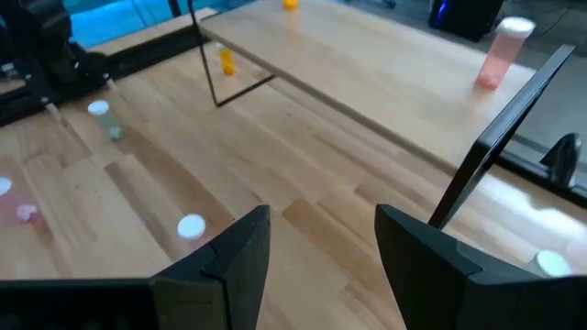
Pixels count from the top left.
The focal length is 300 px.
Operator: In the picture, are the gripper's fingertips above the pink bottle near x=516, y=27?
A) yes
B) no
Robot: B
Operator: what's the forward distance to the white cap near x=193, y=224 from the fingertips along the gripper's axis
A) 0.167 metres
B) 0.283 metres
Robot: A
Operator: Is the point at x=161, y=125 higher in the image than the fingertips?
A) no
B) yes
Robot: B
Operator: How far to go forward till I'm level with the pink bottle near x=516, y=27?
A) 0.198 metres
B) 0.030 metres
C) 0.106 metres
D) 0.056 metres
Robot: A
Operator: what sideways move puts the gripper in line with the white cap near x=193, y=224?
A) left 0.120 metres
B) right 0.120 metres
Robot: A
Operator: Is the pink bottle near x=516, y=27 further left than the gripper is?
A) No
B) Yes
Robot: A
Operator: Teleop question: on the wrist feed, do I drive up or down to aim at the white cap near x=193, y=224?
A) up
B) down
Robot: B
